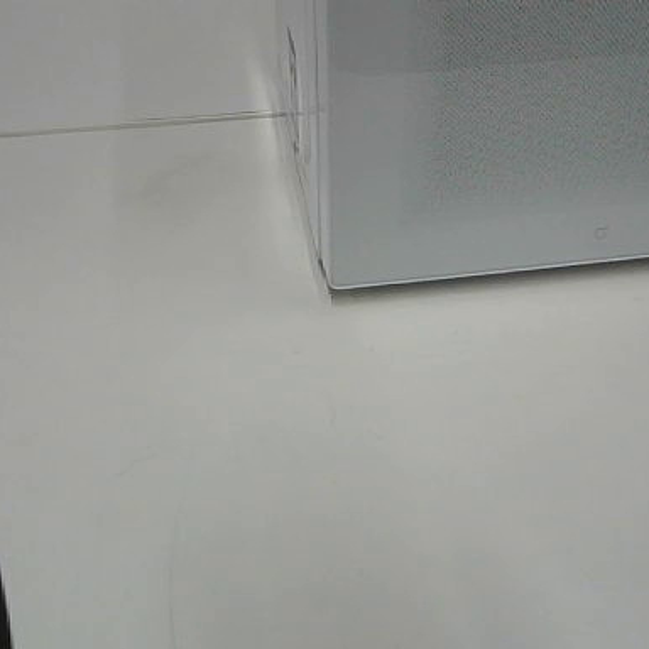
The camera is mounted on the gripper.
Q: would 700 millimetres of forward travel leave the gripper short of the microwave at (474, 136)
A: no
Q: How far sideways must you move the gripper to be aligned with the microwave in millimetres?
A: 85 to the right
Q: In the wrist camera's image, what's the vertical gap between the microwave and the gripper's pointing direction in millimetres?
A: 28 up
